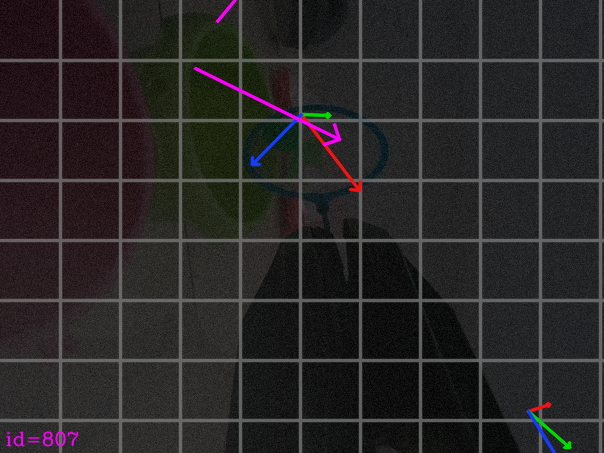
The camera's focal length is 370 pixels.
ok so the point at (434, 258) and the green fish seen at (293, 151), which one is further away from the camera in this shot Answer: the point at (434, 258)
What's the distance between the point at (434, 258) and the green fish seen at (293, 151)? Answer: 21.2 inches
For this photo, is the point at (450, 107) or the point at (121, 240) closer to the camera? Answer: the point at (121, 240)
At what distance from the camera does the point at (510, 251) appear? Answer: 23.6 inches
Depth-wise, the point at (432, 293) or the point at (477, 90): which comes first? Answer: the point at (432, 293)
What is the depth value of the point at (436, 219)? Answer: 25.3 inches
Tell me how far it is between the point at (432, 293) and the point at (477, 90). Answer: 24.5 inches
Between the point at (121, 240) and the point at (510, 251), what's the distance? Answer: 24.5 inches
